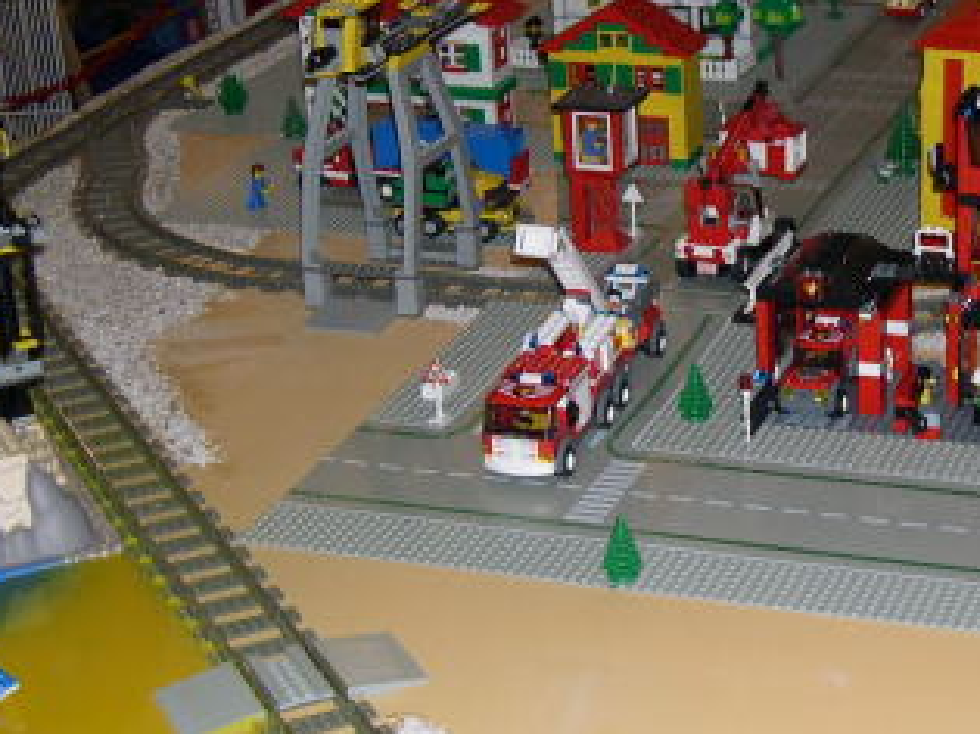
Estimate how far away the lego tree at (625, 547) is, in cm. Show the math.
Edges: (616, 519), (628, 587)
Physical size ~ 4.2 cm
Apparent size = sqrt((628 - 616)**2 + (587 - 519)**2) = 69 px
Focal length ~ 2410 px
Depth = focal length * physical size / apparent size = 2410 * 4.2 / 69 = 146.7 cm
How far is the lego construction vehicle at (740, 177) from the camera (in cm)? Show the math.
Edges: (784, 108), (682, 277)
Physical size ~ 16.5 cm
Apparent size = sqrt((784 - 682)**2 + (277 - 108)**2) = 197 px
Depth = focal length * physical size / apparent size = 2410 * 16.5 / 197 = 201.9 cm
